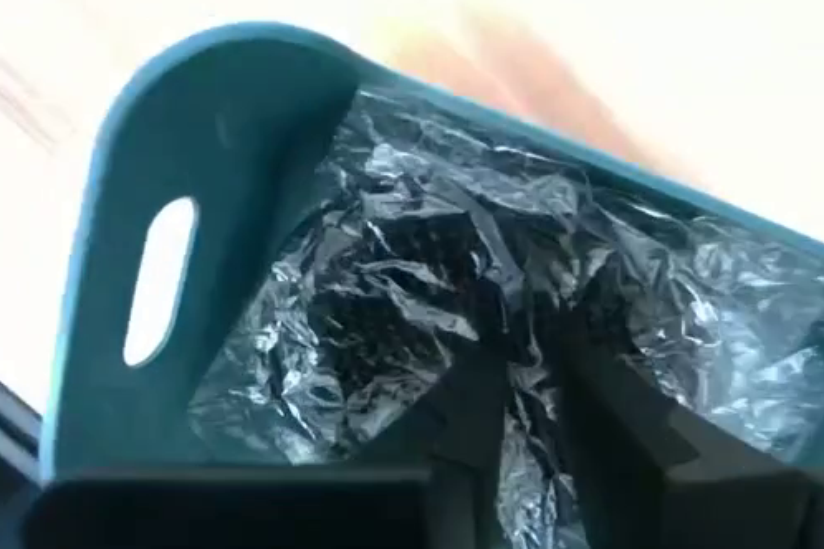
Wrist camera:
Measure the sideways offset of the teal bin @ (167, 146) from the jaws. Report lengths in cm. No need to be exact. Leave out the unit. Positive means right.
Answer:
-6
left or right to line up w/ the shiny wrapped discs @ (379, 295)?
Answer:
left
